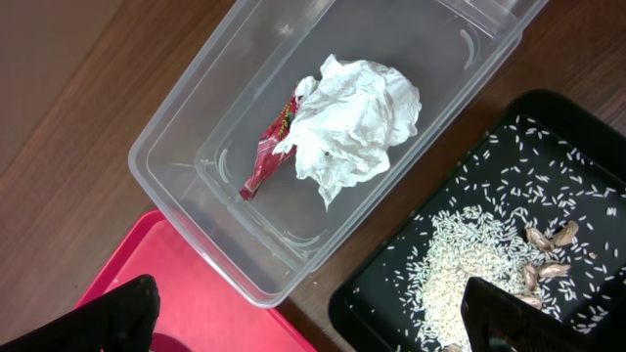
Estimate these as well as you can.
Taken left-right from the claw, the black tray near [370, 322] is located six centimetres to the right.
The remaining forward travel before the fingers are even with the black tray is fifteen centimetres.
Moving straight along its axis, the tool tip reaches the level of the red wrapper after twenty-three centimetres.
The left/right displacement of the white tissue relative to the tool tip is four centimetres to the right.
